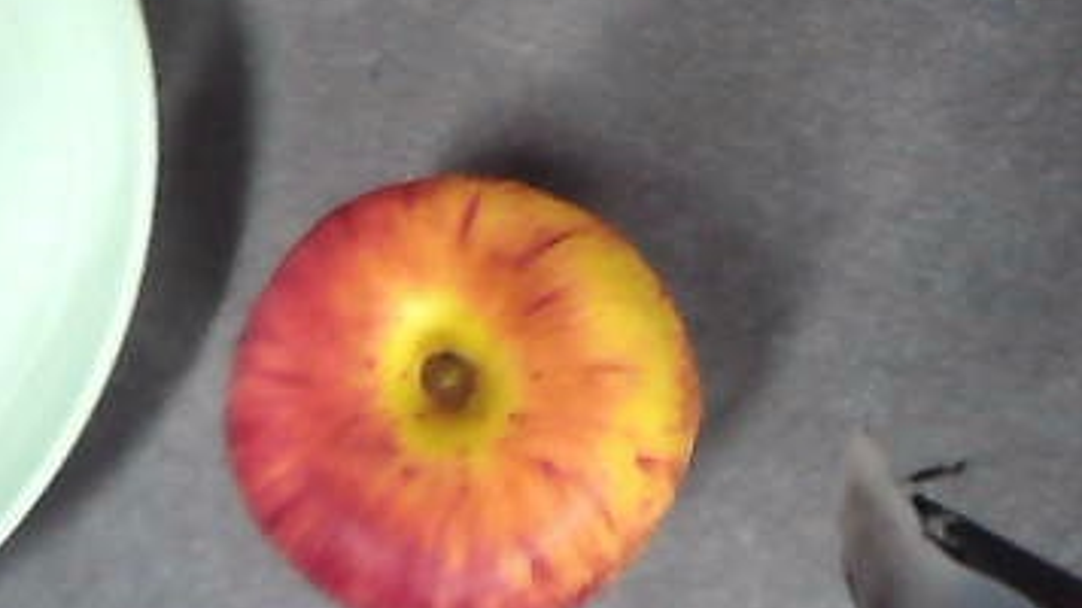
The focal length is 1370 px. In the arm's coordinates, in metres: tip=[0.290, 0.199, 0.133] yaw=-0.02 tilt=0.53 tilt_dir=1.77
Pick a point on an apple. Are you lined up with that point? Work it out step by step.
Apple: pixel (463, 381)
Where the gripper would land: (430, 486)
Gap right in the image ≈ 0.004 m
Gap up in the image ≈ 0.015 m
Image right, in the arm's axes = (cos(yaw), sin(yaw)) = (cos(-0.02), sin(-0.02)) = (1.000, -0.020)
Image up, in the arm's axes = (-sin(yaw), cos(yaw)) = (0.020, 1.000)
Move = gap right × image right + gap up × image up = 0.004 × (1.000, -0.020) + 0.015 × (0.020, 1.000) = (0.004, 0.015) m
New position = tip + move = (0.290, 0.199) + (0.004, 0.015) = (0.294, 0.214) m
Length of the move = √(0.004² + 0.015²) = 0.016 m
Lined up (within 0.02 m)? 0.016 < 0.02, so yes
